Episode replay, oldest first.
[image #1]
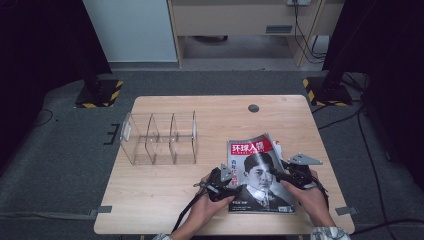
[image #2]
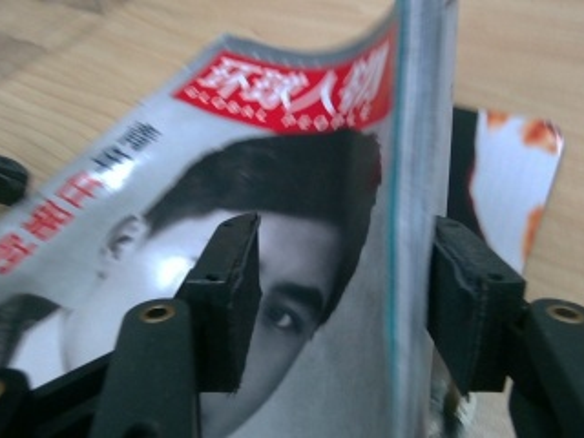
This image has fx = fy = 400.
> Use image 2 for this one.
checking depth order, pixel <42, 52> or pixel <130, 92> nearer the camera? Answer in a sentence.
Checking pixel <42, 52> against pixel <130, 92>, the one with less depth is pixel <130, 92>.
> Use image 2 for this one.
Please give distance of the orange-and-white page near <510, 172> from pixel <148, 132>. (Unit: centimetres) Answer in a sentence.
Pixel <148, 132> lies at a distance from the orange-and-white page near <510, 172> of about 17.4 cm.
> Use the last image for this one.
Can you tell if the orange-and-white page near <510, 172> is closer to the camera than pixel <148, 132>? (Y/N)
Y.
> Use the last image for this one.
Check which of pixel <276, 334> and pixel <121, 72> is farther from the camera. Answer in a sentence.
Of pixel <276, 334> and pixel <121, 72>, the more remote from the camera is pixel <121, 72>.
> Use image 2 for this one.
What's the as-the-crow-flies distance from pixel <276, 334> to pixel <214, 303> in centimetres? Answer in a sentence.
The actual distance between pixel <276, 334> and pixel <214, 303> is close to 6.5 cm.
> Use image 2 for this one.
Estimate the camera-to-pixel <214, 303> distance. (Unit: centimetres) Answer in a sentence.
In camera coordinates, pixel <214, 303> has a depth of 7.3 cm.
